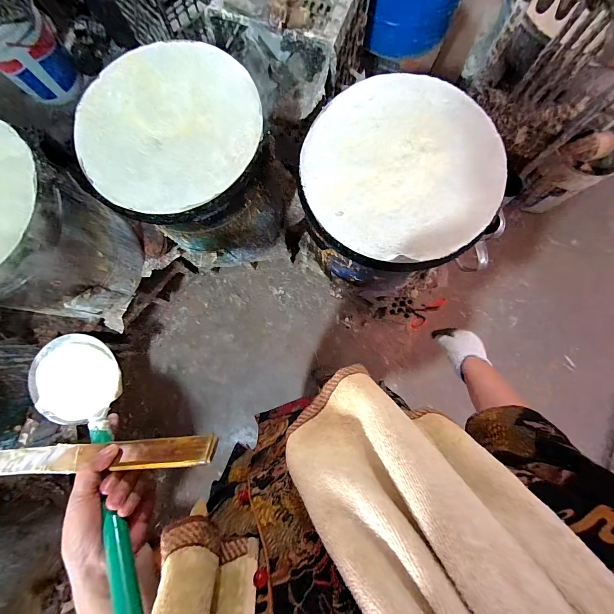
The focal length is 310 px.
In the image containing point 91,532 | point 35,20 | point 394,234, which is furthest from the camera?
point 35,20

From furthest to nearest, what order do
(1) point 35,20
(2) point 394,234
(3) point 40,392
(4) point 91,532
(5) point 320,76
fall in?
1. (1) point 35,20
2. (5) point 320,76
3. (2) point 394,234
4. (3) point 40,392
5. (4) point 91,532

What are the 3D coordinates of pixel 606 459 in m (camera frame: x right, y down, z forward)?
(1.296, 0.661, 1.341)

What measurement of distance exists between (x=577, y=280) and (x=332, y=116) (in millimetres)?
1529

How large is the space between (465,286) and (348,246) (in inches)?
40.68

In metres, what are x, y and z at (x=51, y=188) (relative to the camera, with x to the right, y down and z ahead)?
(-0.535, -0.249, 0.650)

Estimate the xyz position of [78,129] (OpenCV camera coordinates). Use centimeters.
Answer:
(-45.9, -35.8, 62.3)

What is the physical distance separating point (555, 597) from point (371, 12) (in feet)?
3.92

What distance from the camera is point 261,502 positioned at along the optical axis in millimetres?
278

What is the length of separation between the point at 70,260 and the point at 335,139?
0.64 meters

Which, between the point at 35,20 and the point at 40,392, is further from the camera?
the point at 35,20

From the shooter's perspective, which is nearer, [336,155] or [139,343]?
[336,155]

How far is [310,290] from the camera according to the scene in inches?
56.64

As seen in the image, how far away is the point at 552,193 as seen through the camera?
128.7 centimetres

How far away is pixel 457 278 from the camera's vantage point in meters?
1.40

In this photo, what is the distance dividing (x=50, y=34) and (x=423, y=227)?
166.5 cm

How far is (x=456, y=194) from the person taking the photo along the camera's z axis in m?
0.57

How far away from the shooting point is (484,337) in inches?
54.96

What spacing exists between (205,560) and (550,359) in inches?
67.00

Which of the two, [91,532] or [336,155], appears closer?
[91,532]

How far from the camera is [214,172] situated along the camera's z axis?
60.8cm

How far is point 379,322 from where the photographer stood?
1397 millimetres

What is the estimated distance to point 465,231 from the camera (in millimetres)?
565
